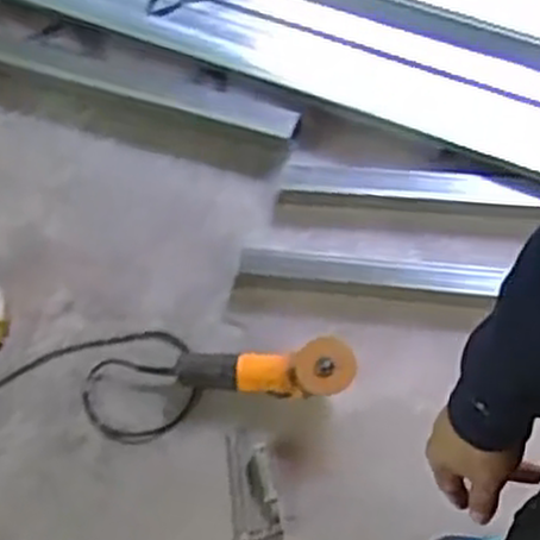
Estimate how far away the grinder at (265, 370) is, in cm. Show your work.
Opposite edges: (177, 379), (357, 364)
Real span: about 28.0 cm
Span in pixels = sqrt((357 - 177)^2 + (379 - 364)^2) = 181 px
Focal length: about 910 px
Depth = focal length * real span / span in pixels = 910 * 28.0 / 181 = 140.8 cm
